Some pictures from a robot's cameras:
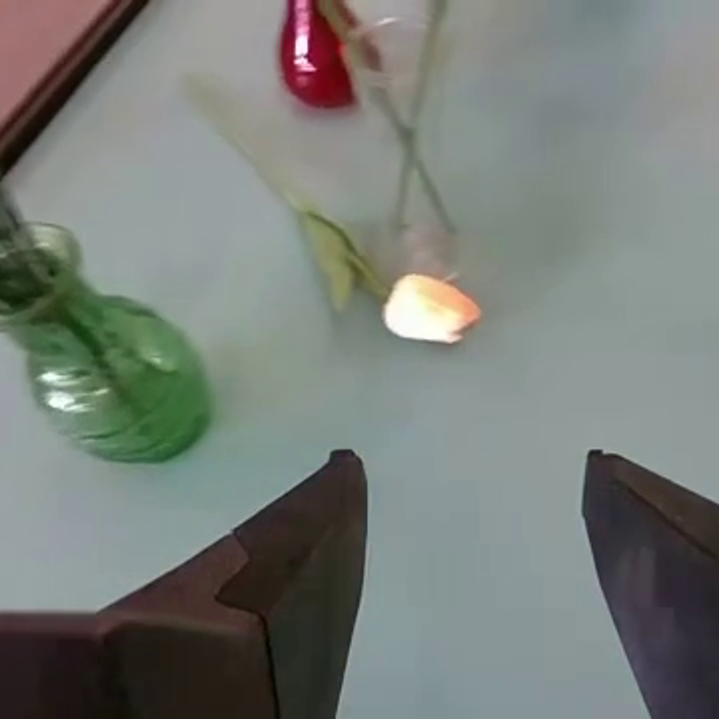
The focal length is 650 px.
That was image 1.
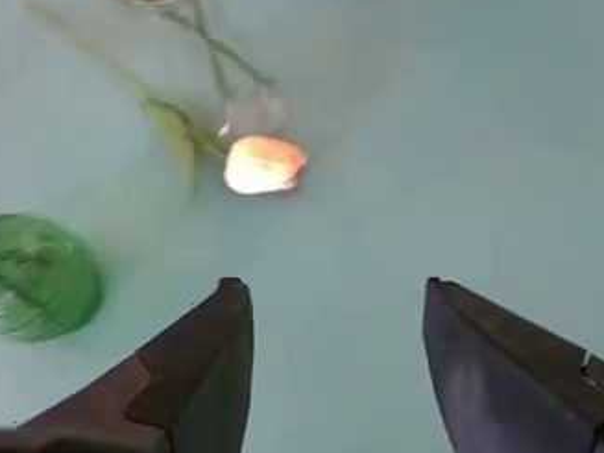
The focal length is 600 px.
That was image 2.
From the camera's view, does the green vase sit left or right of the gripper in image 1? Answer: Left.
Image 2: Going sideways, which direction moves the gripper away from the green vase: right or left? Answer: Right.
